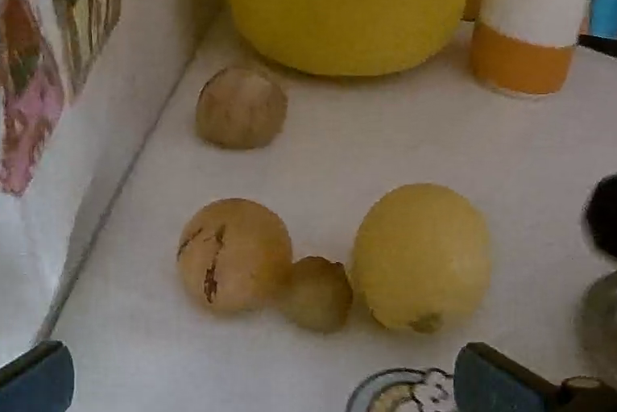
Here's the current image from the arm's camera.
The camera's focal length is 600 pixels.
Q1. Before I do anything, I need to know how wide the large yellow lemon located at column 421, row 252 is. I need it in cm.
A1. 5.2

